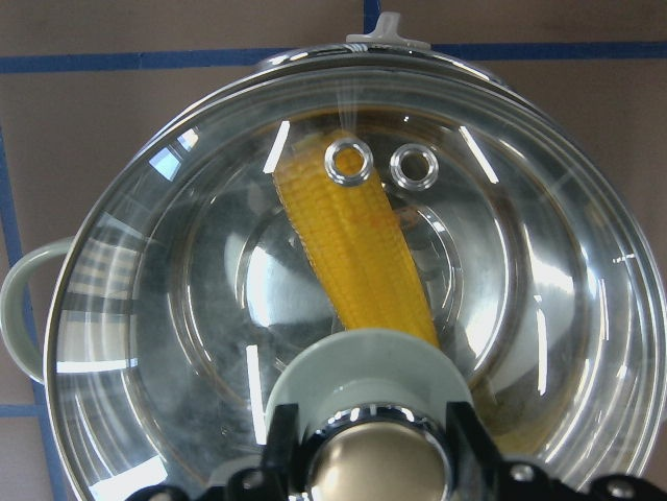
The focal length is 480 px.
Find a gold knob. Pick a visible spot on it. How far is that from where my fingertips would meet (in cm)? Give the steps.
Where the fingertips would meet: pixel (372, 428), depth ≈ 16.0 cm
Gold knob: pixel (380, 463), depth ≈ 13.3 cm
Forward = object depth - fingertip depth = 13.3 - 16.0 = -2.7 cm
Right of the fingertips ≈ 0.1 cm
Down from the fingertips ≈ 0.0 cm
Total distance = sqrt(forward^2 + right^2 + down^2) = sqrt((-2.7)^2 + 0.1^2 + 0.0^2) = 2.7 cm
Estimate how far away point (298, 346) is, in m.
0.296
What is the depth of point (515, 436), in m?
0.241
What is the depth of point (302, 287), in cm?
29.4
